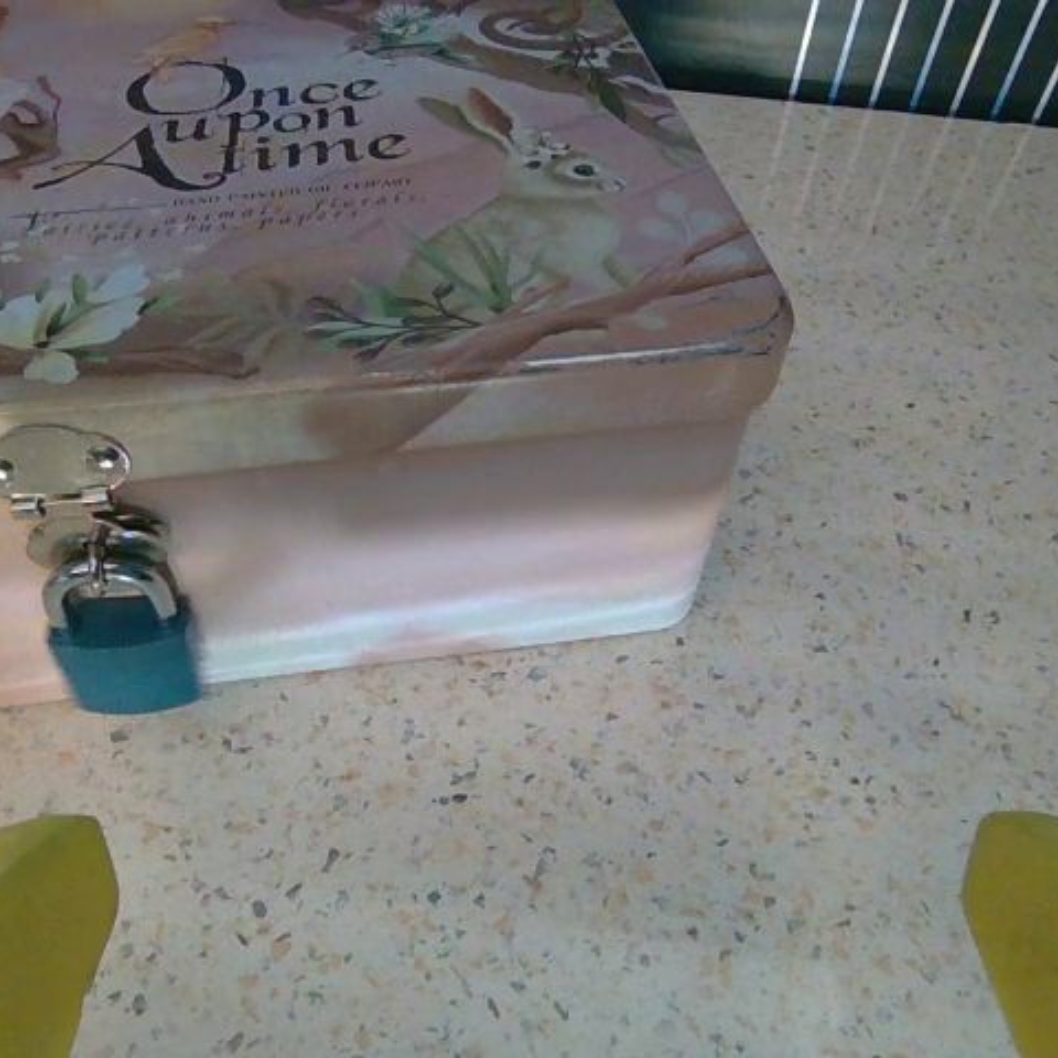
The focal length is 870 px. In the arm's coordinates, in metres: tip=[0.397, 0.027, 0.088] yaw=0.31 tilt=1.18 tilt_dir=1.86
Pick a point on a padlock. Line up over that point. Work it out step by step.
Padlock: at (126, 644)
Where the gripper would land: (515, 1024)
Gap right in the picture ≈ -0.072 m
Gap up in the picture ≈ 0.053 m
Picture right, in the arm's axes = (cos(yaw), sin(yaw)) = (cos(0.31), sin(0.31)) = (0.952, 0.305)
Picture up, in the arm's axes = (-sin(yaw), cos(yaw)) = (-0.305, 0.952)
Move = gap right × picture right + gap up × picture up = -0.072 × (0.952, 0.305) + 0.053 × (-0.305, 0.952) = (-0.085, 0.028) m
Target = tip + move = (0.397, 0.027) + (-0.085, 0.028) = (0.312, 0.055) m
Distance to move = √((-0.085)² + 0.028²) = 0.089 m
Lined up already (within 0.02 m)? 0.089 ≥ 0.02, so no
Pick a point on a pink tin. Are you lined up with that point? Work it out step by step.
Pink tin: at (479, 532)
Where the gripper would land: (515, 1024)
Gap right in the picture ≈ -0.008 m
Gap up in the picture ≈ 0.075 m
Picture right, in the arm's axes = (cos(yaw), sin(yaw)) = (cos(0.31), sin(0.31)) = (0.952, 0.305)
Picture up, in the arm's axes = (-sin(yaw), cos(yaw)) = (-0.305, 0.952)
Move = gap right × picture right + gap up × picture up = -0.008 × (0.952, 0.305) + 0.075 × (-0.305, 0.952) = (-0.030, 0.069) m
Target = tip + move = (0.397, 0.027) + (-0.030, 0.069) = (0.367, 0.096) m
Distance to move = √((-0.030)² + 0.069²) = 0.075 m
Lined up (within 0.02 m)? 0.075 ≥ 0.02, so no
